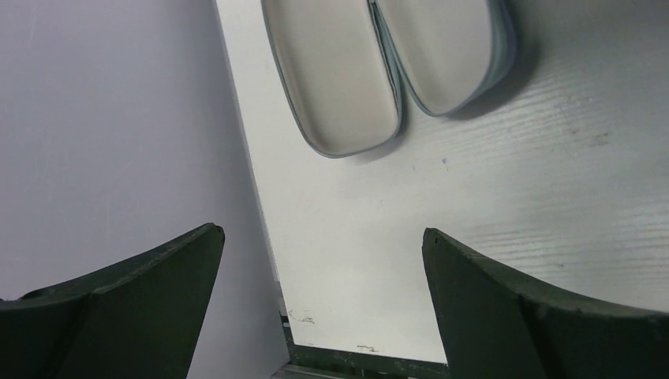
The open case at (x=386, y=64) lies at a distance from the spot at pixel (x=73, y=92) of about 26.4 cm.
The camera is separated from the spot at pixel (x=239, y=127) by 38.3 cm.
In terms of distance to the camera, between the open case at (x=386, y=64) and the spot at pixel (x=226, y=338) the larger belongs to the spot at pixel (x=226, y=338).
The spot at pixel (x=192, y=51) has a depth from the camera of 38.4 cm.
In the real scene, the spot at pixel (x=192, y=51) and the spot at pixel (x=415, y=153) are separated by 29.0 cm, point to point.
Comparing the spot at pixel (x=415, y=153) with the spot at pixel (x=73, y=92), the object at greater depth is the spot at pixel (x=73, y=92).
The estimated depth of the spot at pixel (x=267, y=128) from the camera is 34.0 cm.
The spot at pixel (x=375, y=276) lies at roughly 28.2 cm from the camera.
